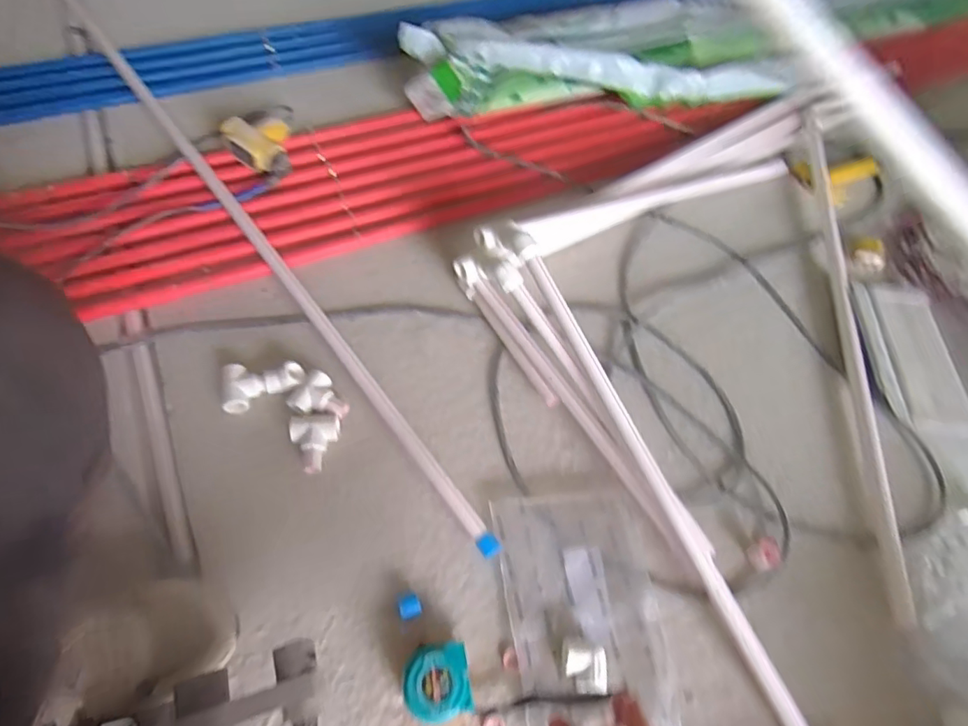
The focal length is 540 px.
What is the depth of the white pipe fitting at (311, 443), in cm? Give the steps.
Edges: (314, 413), (314, 473)
Physical size ≈ 7.0 cm
Size in the image = 473 - 413 = 60 px
Distance from the camera = focal length × physical size / size in the image = 540 × 7.0 / 60 = 63.0 cm
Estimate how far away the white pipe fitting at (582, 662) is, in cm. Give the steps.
Edges: (581, 639), (582, 694)
Physical size ≈ 5.4 cm
Size in the image = √((582 - 581)² + (694 - 639)²) = 55 px
Distance from the camera = focal length × physical size / size in the image = 540 × 5.4 / 55 = 53.0 cm
